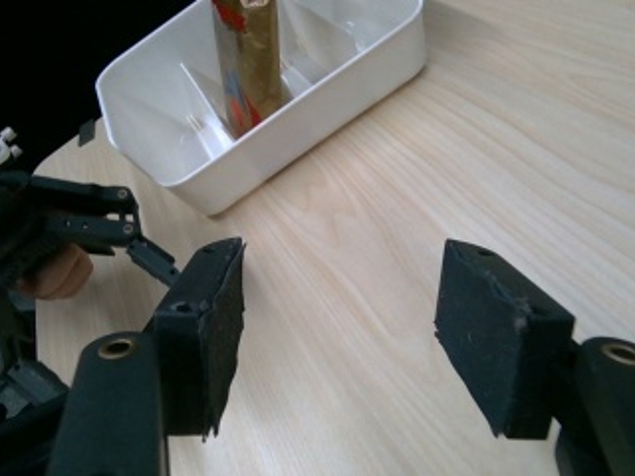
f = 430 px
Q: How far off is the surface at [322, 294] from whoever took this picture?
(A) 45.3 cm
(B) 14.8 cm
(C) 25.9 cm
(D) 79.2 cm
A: C
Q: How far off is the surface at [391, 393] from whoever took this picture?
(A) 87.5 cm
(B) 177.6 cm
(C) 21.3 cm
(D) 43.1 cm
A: C
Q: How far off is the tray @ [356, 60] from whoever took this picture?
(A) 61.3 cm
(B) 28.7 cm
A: B
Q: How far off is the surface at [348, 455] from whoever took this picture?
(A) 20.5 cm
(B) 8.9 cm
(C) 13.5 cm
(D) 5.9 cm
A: A
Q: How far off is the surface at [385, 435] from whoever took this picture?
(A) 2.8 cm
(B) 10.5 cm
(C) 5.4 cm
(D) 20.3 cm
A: D
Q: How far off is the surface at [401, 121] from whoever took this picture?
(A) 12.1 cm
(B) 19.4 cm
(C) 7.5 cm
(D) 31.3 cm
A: D
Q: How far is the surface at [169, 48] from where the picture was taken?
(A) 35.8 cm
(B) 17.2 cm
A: A
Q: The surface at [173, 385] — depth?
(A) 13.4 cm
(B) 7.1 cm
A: B
